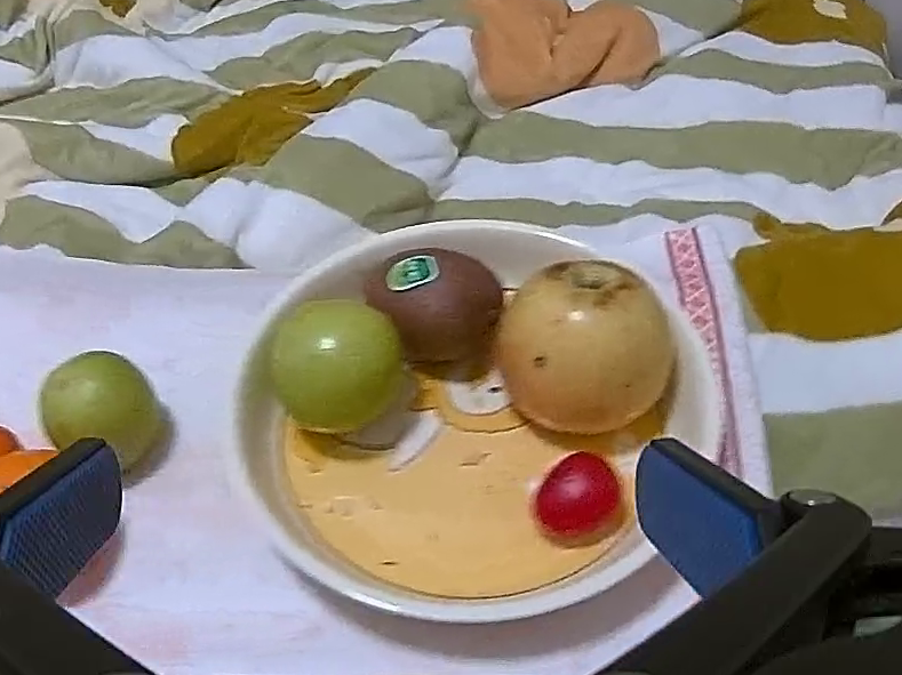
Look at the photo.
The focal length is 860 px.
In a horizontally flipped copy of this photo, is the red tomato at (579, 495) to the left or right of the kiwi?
left
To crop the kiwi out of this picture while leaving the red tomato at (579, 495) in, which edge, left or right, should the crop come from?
left
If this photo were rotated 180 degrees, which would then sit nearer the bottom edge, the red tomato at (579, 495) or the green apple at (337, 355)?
the green apple
